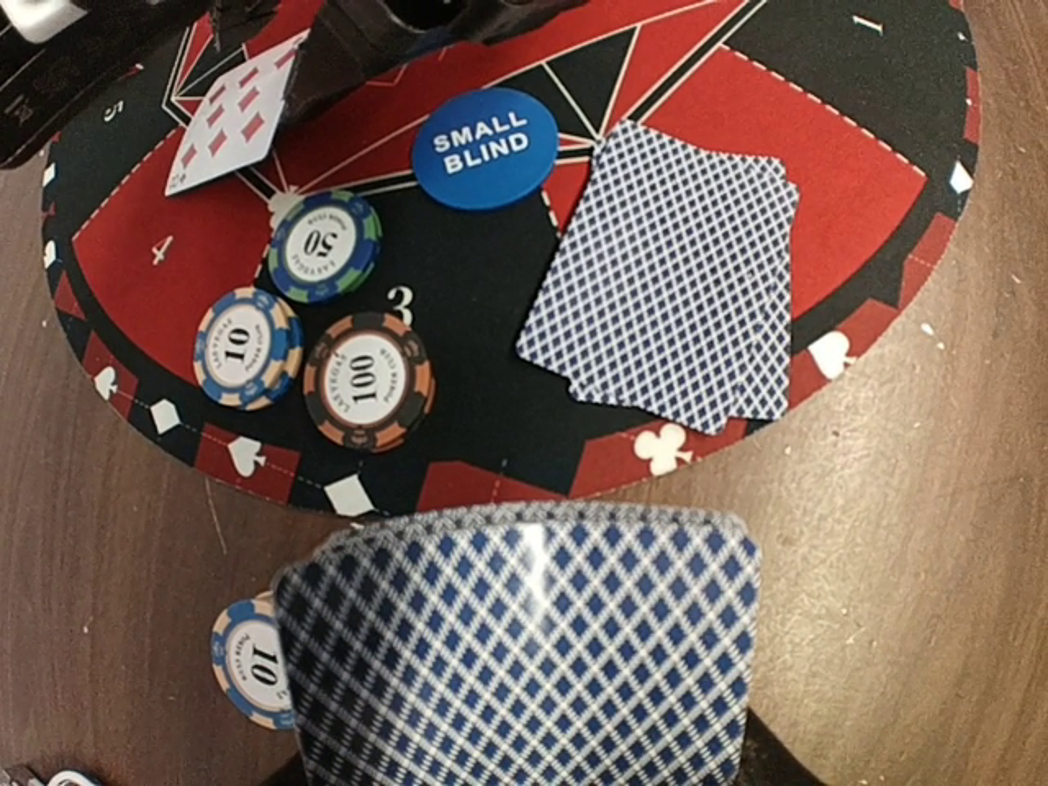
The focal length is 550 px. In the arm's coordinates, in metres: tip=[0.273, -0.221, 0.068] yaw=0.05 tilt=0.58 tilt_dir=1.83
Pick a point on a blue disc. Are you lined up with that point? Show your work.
Blue disc: at (485, 148)
Where the gripper would land: (544, 695)
Gap right in the image ≈ -0.027 m
Gap up in the image ≈ 0.146 m
Image right, in the arm's axes = (cos(yaw), sin(yaw)) = (cos(0.05), sin(0.05)) = (0.999, 0.050)
Image up, in the arm's axes = (-sin(yaw), cos(yaw)) = (-0.050, 0.999)
Move = gap right × image right + gap up × image up = -0.027 × (0.999, 0.050) + 0.146 × (-0.050, 0.999) = (-0.034, 0.145) m
Target = tip + move = (0.273, -0.221) + (-0.034, 0.145) = (0.239, -0.076) m
Length of the move = √((-0.034)² + 0.145²) = 0.149 m
Lined up (within 0.02 m)? 0.149 ≥ 0.02, so no
